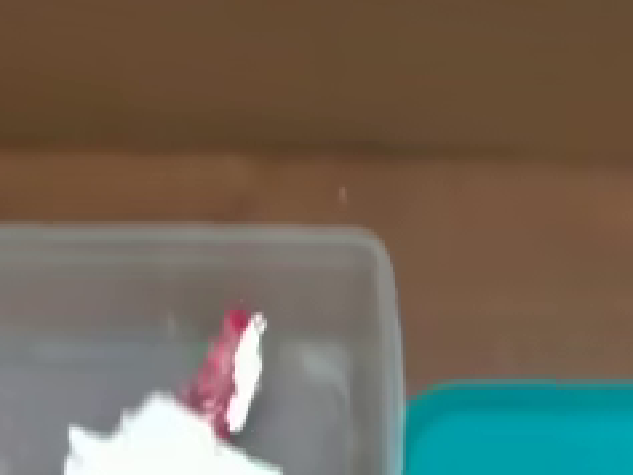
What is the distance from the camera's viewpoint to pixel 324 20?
2.019 ft

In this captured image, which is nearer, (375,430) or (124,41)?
(375,430)

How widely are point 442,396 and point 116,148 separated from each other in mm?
341

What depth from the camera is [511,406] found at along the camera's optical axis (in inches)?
20.28

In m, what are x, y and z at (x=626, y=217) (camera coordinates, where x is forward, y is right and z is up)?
(0.638, 0.234, 0.015)

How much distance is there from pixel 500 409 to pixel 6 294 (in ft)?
0.98

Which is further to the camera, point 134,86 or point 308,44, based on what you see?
point 134,86

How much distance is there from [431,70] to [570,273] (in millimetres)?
179

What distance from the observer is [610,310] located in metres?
0.57

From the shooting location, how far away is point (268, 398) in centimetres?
52.6

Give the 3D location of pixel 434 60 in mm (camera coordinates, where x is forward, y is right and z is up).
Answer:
(630, 86, 128)

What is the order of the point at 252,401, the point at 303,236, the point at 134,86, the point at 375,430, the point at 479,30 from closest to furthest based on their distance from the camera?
1. the point at 375,430
2. the point at 303,236
3. the point at 252,401
4. the point at 479,30
5. the point at 134,86

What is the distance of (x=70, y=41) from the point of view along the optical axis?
0.65 m

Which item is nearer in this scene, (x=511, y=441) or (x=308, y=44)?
(x=511, y=441)

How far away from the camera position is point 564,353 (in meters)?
0.55

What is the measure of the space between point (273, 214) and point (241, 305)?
0.14 m

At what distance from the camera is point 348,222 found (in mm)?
636

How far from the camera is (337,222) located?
0.64 meters

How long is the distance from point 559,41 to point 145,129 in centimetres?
32.6

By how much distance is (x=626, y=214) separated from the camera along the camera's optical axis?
25.20 inches

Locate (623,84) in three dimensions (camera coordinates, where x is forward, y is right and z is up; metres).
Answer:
(0.631, 0.228, 0.114)

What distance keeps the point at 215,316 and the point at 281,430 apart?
0.08 meters

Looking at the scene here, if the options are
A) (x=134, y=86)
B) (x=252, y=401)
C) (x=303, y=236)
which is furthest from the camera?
(x=134, y=86)
